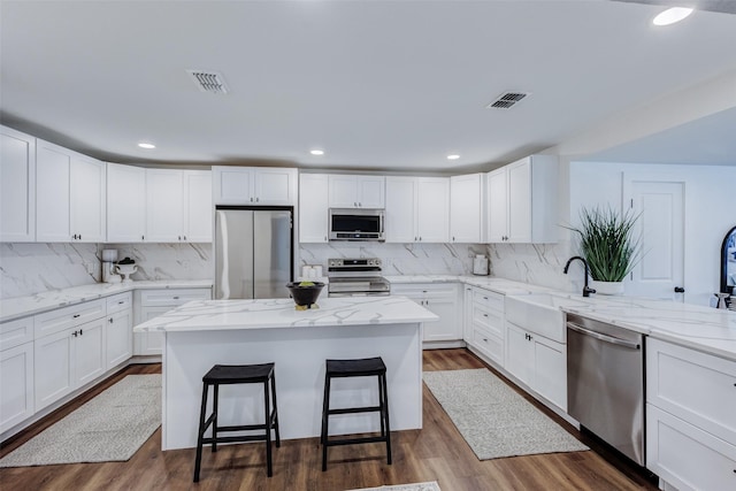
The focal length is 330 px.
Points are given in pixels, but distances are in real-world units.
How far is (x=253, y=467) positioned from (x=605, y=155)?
382cm

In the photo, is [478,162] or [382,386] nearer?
[382,386]

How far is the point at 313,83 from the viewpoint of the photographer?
2135 millimetres

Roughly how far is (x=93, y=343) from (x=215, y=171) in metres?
2.22

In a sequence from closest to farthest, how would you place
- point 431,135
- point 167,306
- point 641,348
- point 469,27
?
1. point 469,27
2. point 641,348
3. point 431,135
4. point 167,306

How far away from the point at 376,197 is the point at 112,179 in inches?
127

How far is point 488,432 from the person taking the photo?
8.11 feet

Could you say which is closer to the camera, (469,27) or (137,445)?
(469,27)

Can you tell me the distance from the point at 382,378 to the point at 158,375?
9.20 ft

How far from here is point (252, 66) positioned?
6.32 feet

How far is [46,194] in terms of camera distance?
3004mm

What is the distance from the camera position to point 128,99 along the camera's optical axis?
2379mm

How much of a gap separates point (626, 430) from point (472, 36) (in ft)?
8.25

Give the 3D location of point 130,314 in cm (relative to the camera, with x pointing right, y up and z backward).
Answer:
(-277, -80, -383)

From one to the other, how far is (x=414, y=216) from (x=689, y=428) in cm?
340

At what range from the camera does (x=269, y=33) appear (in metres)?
1.63

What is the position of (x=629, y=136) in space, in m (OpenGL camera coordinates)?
(2.09, 0.87, -2.62)

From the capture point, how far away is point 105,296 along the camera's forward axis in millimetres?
3363

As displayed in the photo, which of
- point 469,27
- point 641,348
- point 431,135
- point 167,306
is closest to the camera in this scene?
point 469,27

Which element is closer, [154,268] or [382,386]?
[382,386]

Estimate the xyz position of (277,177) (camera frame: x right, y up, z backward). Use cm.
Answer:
(-116, 87, -423)

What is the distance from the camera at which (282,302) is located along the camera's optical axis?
2.76 m

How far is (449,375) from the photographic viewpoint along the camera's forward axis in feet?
11.6
